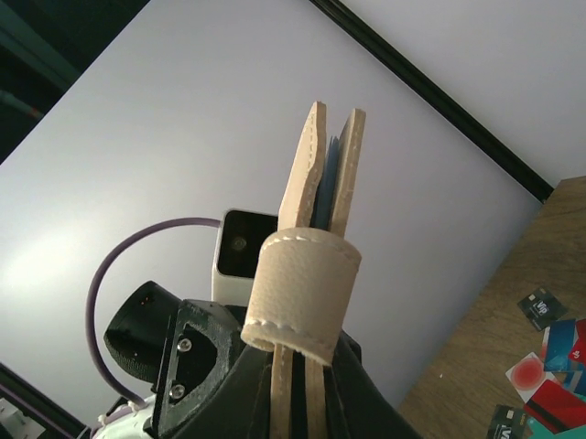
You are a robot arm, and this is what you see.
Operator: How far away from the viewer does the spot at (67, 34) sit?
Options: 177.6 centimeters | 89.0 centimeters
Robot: 177.6 centimeters
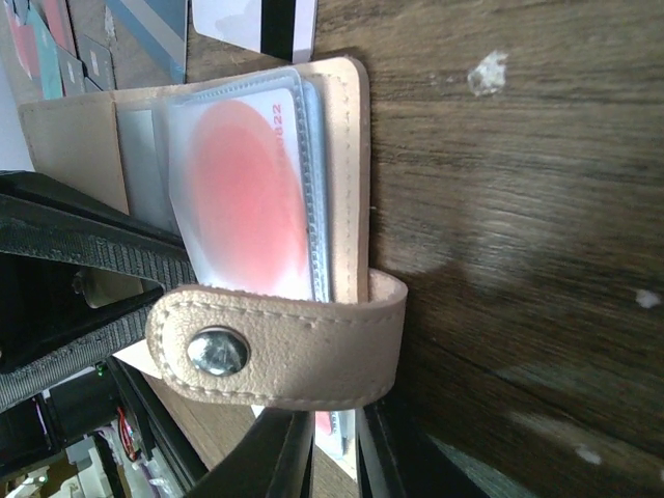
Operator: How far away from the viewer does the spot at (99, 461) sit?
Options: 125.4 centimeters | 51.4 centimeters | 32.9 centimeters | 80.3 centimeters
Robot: 125.4 centimeters
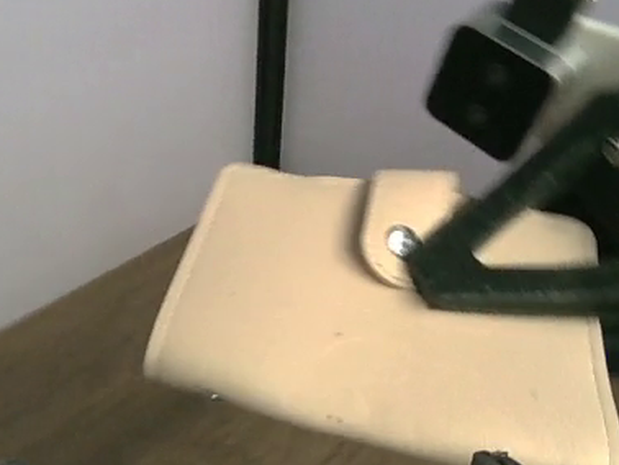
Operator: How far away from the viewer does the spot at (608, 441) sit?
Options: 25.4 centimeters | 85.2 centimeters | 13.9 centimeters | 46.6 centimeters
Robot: 13.9 centimeters
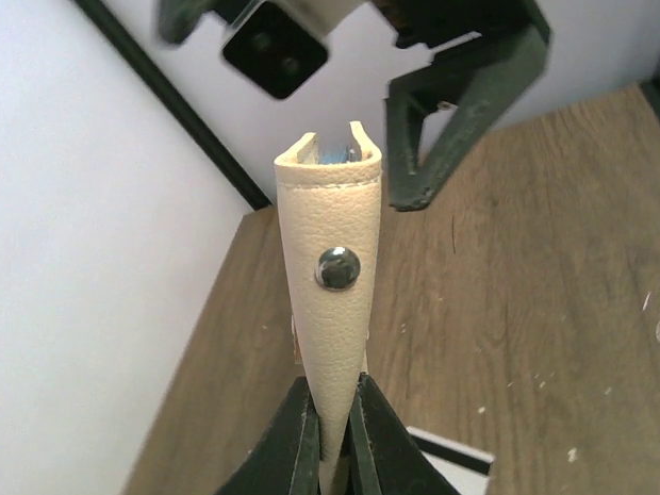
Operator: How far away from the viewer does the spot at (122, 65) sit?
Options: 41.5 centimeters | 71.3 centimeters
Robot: 71.3 centimeters
